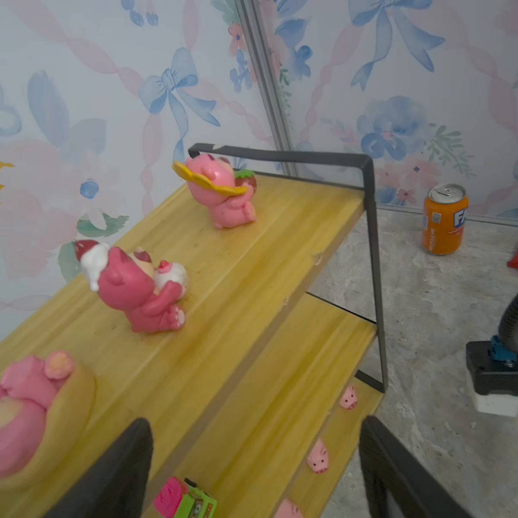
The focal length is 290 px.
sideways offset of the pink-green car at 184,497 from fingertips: 6.0 cm left
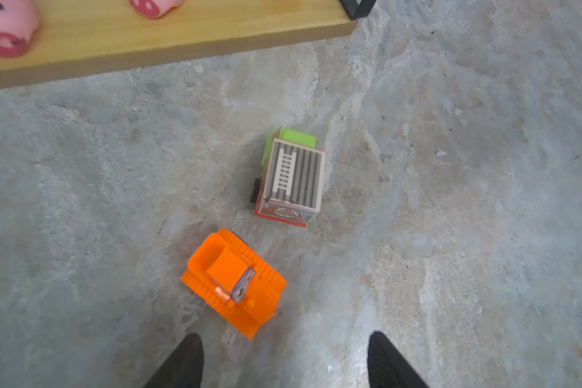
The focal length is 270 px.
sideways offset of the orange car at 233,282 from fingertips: 1.9 cm left
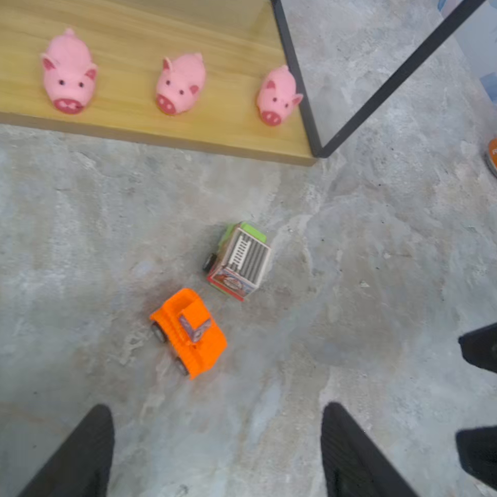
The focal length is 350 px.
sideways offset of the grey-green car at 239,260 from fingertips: 1.5 cm right
